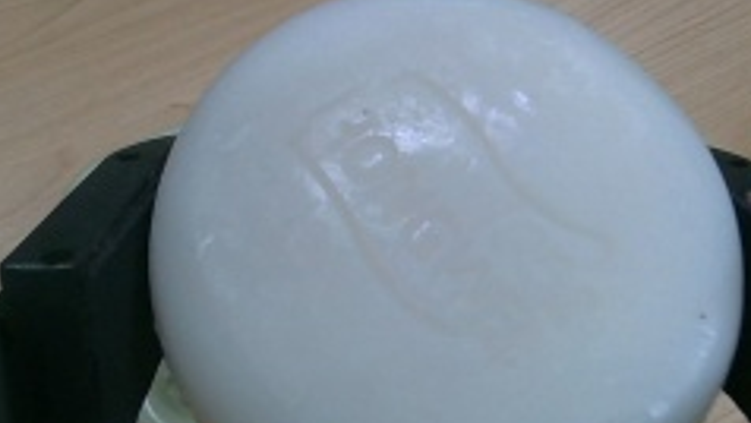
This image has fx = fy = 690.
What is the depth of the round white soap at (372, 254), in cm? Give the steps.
Actual size ≈ 6.2 cm
Opposite edges: (153, 254), (739, 254)
Size in the image = 739 - 153 = 586 px
Depth = focal length * actual size / size in the image = 690 * 6.2 / 586 = 7.3 cm
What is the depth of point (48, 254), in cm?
6.7
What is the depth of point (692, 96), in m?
0.252
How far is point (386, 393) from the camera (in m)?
0.064
